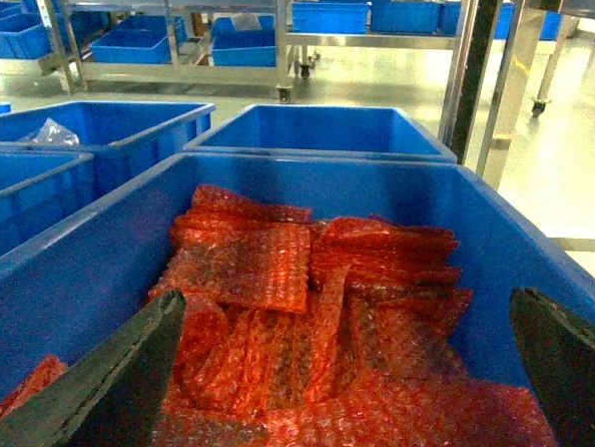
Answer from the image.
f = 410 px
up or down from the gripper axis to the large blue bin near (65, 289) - down
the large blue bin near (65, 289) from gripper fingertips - 243 millimeters
